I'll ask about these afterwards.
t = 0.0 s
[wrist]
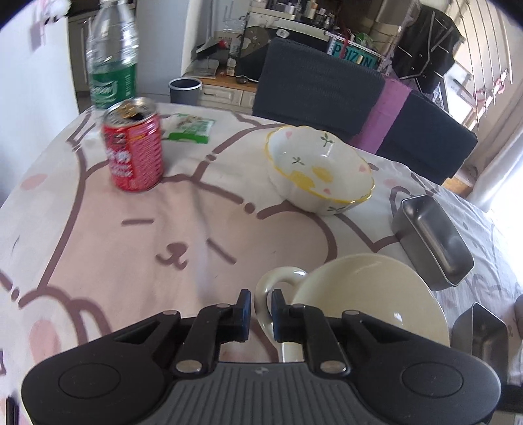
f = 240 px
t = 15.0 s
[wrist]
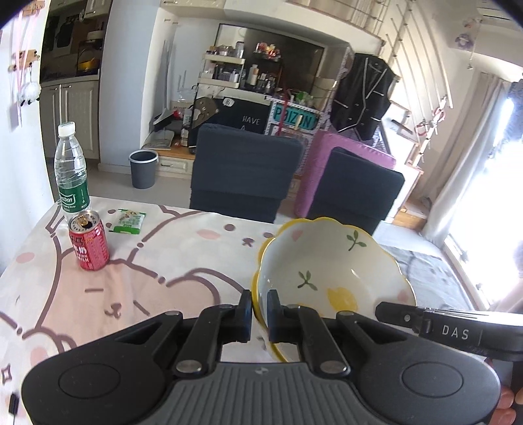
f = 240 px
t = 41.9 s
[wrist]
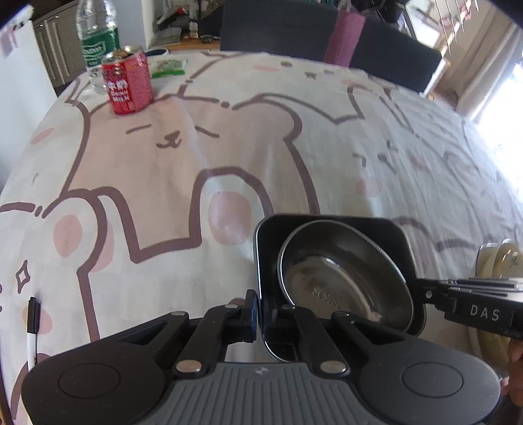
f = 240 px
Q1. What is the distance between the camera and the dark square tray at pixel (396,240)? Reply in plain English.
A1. 185 millimetres or so.

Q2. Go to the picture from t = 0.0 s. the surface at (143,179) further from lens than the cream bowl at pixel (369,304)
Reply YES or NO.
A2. YES

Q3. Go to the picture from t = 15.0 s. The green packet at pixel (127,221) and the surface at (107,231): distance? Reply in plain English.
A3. Somewhere around 50 millimetres.

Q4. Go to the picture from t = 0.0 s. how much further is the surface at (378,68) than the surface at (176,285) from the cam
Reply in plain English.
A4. 1107 millimetres more distance.

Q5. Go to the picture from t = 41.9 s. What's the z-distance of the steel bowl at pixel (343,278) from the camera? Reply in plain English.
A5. 192 millimetres, roughly.

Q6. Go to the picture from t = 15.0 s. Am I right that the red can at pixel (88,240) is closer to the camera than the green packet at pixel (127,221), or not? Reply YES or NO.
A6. YES

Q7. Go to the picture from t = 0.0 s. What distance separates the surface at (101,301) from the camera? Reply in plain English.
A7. Looks like 180 millimetres.

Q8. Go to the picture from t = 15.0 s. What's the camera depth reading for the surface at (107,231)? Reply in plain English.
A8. 438 millimetres from the camera.

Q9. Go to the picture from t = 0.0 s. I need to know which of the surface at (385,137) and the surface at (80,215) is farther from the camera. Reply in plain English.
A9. Probably the surface at (385,137).

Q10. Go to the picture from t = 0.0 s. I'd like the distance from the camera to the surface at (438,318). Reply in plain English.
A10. 176 millimetres, roughly.

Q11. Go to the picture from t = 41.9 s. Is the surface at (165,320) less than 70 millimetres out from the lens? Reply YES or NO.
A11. NO

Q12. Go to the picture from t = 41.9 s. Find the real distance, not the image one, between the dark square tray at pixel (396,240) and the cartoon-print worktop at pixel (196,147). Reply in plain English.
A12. It's about 232 millimetres.

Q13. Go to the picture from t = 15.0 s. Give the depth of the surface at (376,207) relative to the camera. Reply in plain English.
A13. 1058 millimetres from the camera.

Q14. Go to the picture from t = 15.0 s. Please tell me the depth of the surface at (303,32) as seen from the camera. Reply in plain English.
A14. I'd estimate 1397 millimetres.

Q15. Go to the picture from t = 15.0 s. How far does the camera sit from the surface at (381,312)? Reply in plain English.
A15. Around 184 millimetres.

